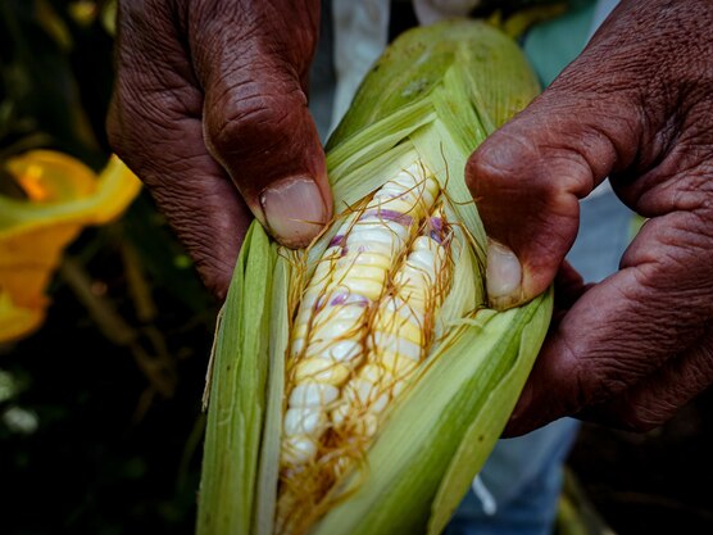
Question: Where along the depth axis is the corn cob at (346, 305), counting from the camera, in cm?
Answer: 23.4 centimeters.

